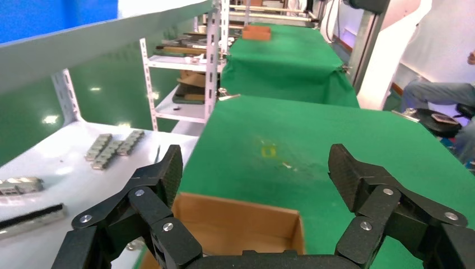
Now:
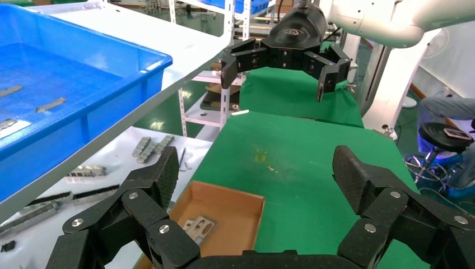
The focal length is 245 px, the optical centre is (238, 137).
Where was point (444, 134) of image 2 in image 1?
[432, 119]
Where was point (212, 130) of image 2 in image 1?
[189, 126]
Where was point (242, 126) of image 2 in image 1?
[236, 113]
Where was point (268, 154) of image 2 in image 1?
[278, 147]
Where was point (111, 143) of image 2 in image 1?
[54, 144]
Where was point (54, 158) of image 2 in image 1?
out of view
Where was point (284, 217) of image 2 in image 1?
[325, 237]
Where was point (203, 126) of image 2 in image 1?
[177, 122]
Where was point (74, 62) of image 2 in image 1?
out of view
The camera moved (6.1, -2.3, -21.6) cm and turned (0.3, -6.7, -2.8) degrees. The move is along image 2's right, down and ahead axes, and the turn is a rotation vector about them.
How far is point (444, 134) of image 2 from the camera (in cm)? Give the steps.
Same point in image 1: (432, 119)
Lens distortion: small
Corrected for the turn = (432, 119) rotated by (-0.3, 6.7, 2.8) degrees = (484, 130)
Parallax in x = 484 − 444 = 40 px
Pixels from centre = 484 − 238 = 246 px
Depth = (focal length × move right − pixels from centre × move ahead) ÷ parallax = (245 × 6.1 − 246 × (-21.6)) ÷ 40 = (1494.5 − (-5313.6)) ÷ 40 = 6808.1 ÷ 40 = 170.2 cm
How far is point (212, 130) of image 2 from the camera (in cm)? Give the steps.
Same point in image 1: (189, 126)
Lens distortion: small
Corrected for the turn = (189, 126) rotated by (-0.3, 6.7, 2.8) degrees = (219, 126)
Parallax in x = 219 − 212 = 7 px, too small to triangulate
Estimated depth ≈ 217.3 cm
